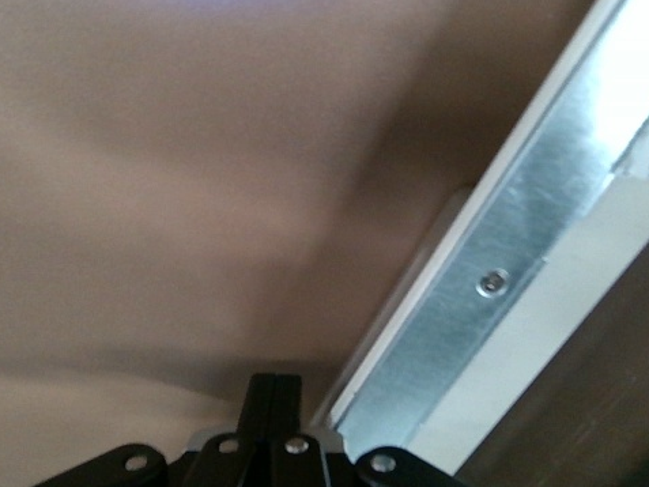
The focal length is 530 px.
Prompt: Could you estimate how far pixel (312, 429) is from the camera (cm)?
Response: From the viewpoint of this photo, pixel (312, 429) is 12.9 cm away.

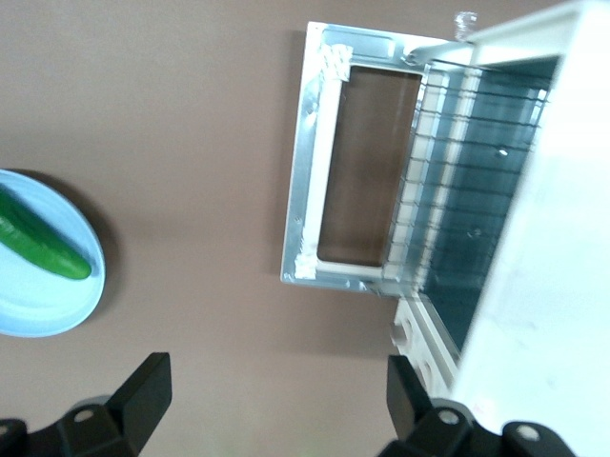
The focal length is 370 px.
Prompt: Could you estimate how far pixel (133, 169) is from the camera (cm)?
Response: From the viewpoint of this photo, pixel (133, 169) is 43.3 cm away.

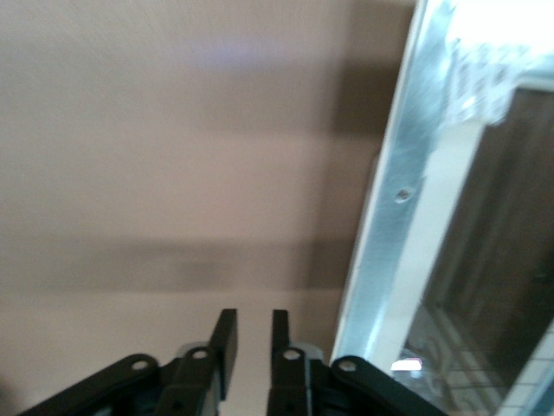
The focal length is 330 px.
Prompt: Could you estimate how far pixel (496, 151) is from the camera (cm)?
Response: From the viewpoint of this photo, pixel (496, 151) is 18.6 cm away.

